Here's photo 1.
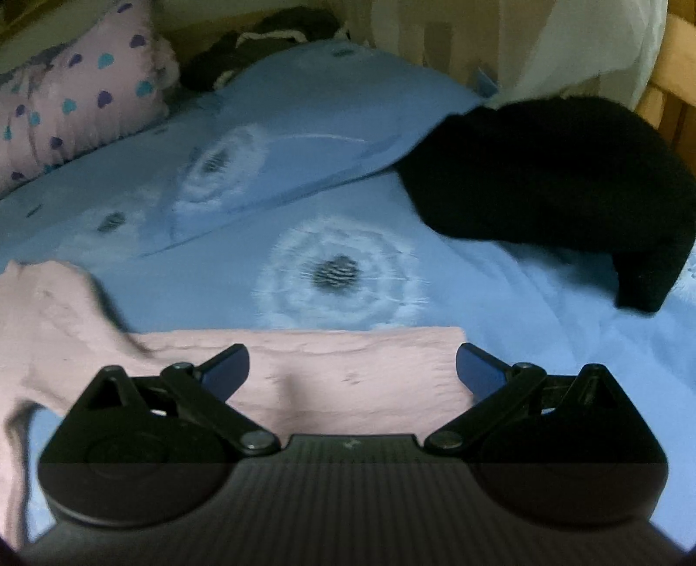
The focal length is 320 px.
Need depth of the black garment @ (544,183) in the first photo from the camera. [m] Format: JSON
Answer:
{"estimate_m": 0.178}
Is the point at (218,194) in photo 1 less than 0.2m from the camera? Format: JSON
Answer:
{"estimate": false}
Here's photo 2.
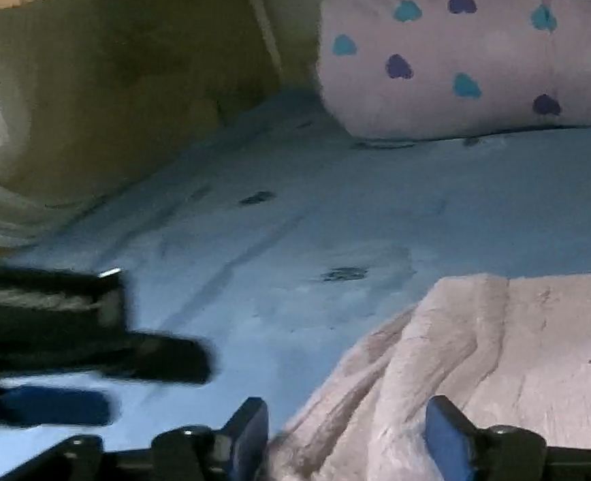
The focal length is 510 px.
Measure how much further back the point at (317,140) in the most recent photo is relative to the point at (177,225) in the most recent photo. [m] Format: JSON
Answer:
{"estimate_m": 0.288}
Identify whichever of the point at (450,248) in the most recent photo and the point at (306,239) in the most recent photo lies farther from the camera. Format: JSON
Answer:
{"estimate": "point at (306,239) in the most recent photo"}
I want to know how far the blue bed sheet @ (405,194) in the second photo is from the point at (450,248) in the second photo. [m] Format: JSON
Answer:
{"estimate_m": 0.189}
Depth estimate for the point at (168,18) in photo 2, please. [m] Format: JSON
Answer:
{"estimate_m": 1.234}
